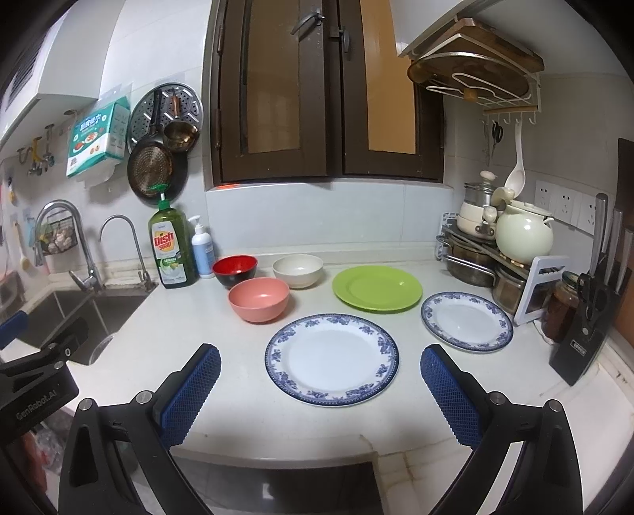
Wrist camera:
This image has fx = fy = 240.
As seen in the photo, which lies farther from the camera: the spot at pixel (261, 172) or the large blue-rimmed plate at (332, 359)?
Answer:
the spot at pixel (261, 172)
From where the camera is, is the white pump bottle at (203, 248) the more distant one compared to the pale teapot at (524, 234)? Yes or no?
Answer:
yes
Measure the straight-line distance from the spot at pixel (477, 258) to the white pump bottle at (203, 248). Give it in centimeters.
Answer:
roughly 76.0 centimeters
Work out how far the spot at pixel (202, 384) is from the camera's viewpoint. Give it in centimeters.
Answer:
roughly 8.7 centimeters
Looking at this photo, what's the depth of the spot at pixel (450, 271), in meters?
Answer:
roughly 0.671 meters
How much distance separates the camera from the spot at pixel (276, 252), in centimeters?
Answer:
roughly 72.5 centimeters
